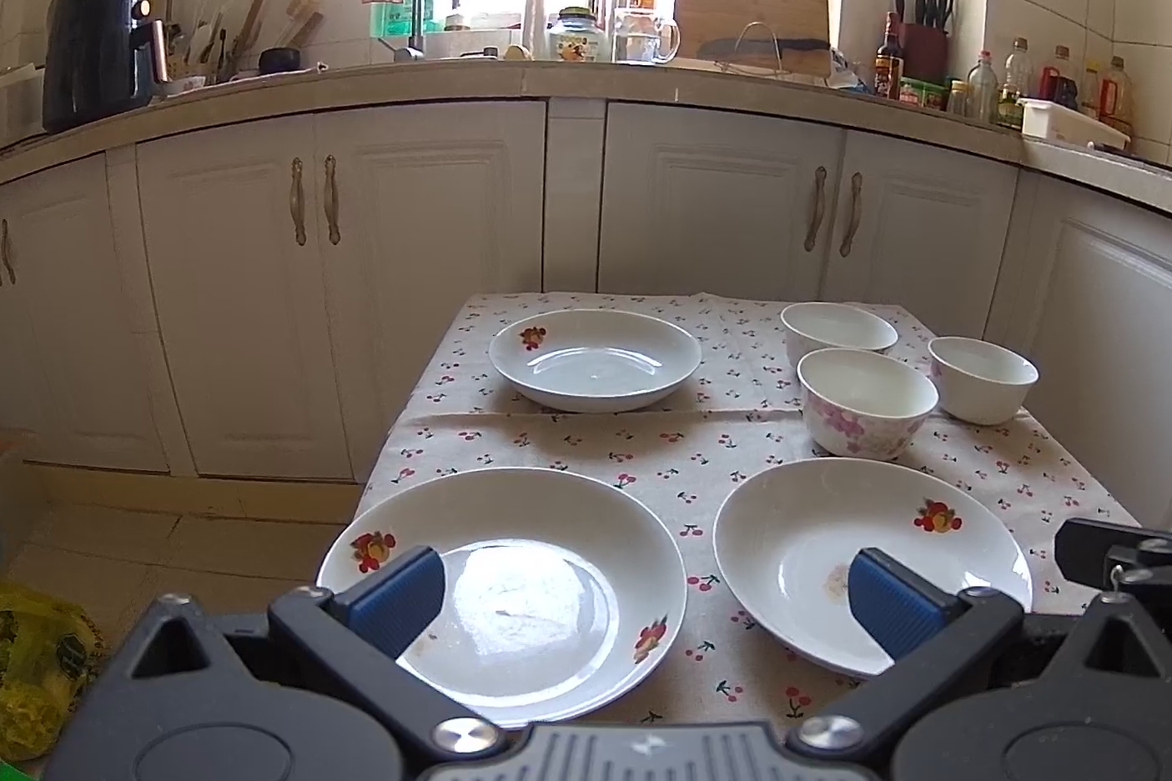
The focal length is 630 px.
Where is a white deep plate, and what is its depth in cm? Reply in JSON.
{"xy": [569, 359], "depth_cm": 56.8}
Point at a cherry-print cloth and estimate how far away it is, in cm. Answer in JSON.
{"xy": [680, 457], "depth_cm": 43.6}
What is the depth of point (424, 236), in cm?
88.6
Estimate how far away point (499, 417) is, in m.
0.46
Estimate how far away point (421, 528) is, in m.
0.32
